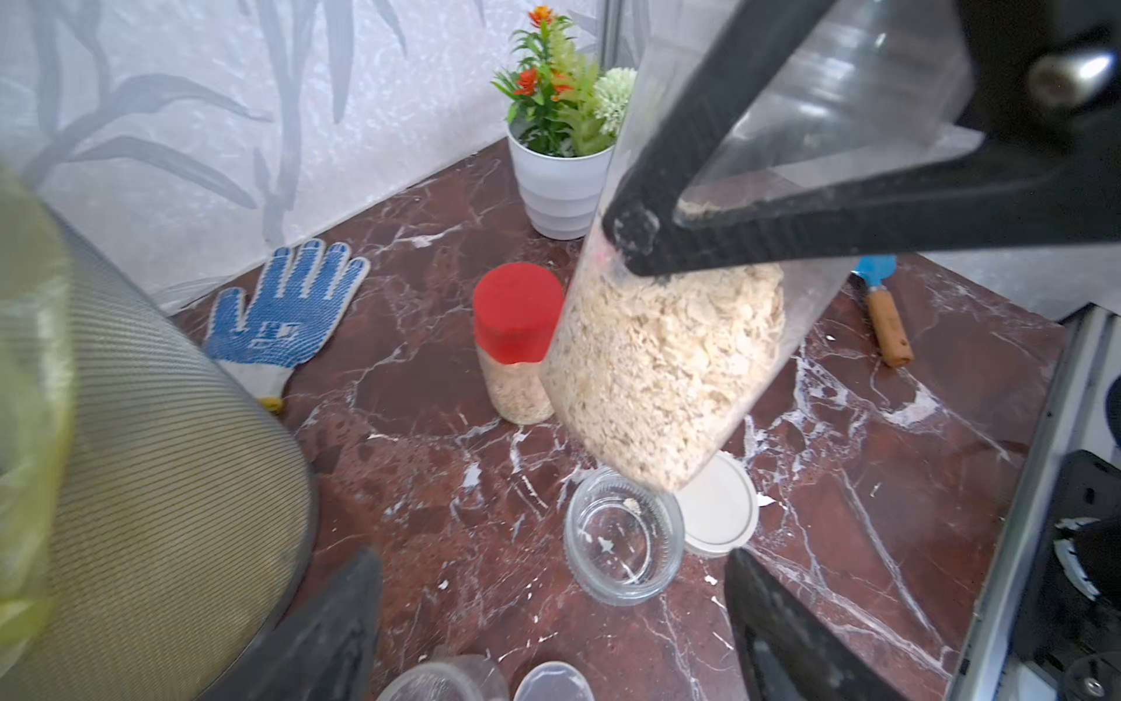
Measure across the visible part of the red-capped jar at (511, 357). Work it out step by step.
Real span ≈ 12.9 cm
Opposite edges: (506, 419), (521, 263)
Span in the image = √((521 − 506)² + (419 − 263)²) = 157 px
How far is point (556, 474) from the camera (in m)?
0.343
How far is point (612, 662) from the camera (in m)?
0.274
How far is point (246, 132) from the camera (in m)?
0.426
